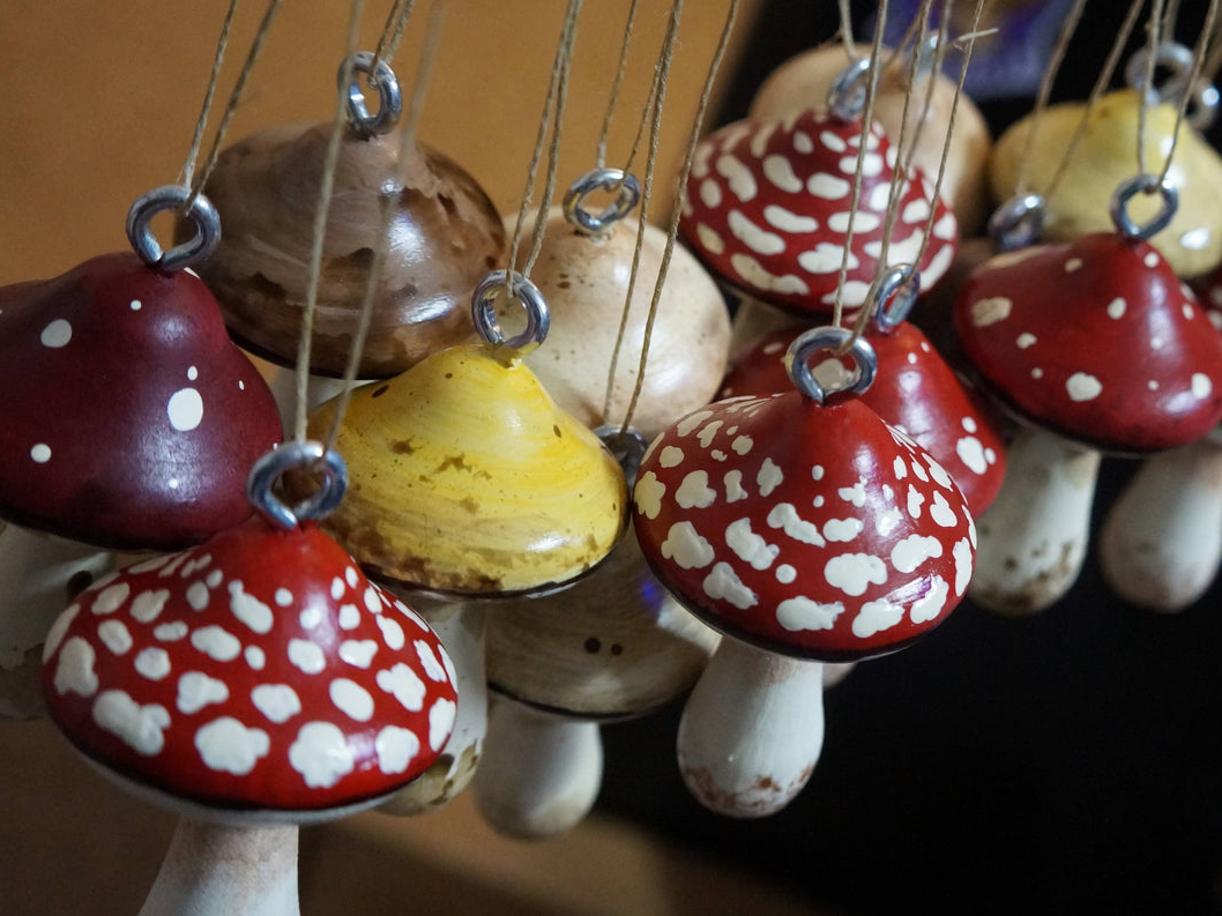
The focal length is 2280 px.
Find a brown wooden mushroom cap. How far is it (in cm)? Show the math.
Location: (285, 240)
Edges: (181, 228), (492, 268)
Size in the image = √((492 − 181)² + (268 − 228)²) = 314 px
Real size ≈ 4.9 cm
Depth = focal length × real size / size in the image = 2280 × 4.9 / 314 = 35.6 cm
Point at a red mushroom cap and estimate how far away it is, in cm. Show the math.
Location: (250, 676)
Edges: (43, 655), (456, 695)
Size in the image = √((456 − 43)² + (695 − 655)²) = 415 px
Real size ≈ 5.6 cm
Depth = focal length × real size / size in the image = 2280 × 5.6 / 415 = 30.8 cm
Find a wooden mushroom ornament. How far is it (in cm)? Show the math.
Location: (470, 491)
Edges: (440, 802), (490, 276)
Size in the image = √((490 − 440)² + (802 − 276)²) = 528 px
Real size ≈ 8.0 cm
Depth = focal length × real size / size in the image = 2280 × 8.0 / 528 = 34.5 cm
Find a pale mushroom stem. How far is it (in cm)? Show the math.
Location: (469, 712)
Edges: (433, 811), (470, 602)
Size in the image = √((470 − 433)² + (811 − 602)²) = 212 px
Real size ≈ 3.6 cm
Depth = focal length × real size / size in the image = 2280 × 3.6 / 212 = 38.7 cm
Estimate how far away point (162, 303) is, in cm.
32.7
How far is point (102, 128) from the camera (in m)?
0.426
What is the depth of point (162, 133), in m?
0.434
